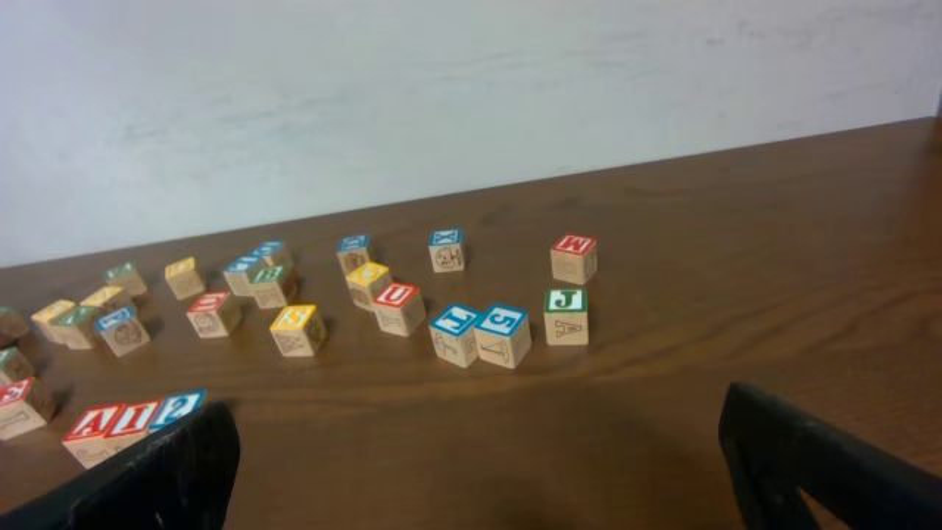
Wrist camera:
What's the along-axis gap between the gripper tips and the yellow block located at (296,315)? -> 10.3 inches
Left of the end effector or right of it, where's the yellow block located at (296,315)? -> Left
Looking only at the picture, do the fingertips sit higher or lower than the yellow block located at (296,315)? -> Lower
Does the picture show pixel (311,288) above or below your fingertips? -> Above
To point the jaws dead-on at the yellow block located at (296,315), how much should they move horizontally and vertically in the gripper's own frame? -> 5.5 inches to the left, 5.1 inches down
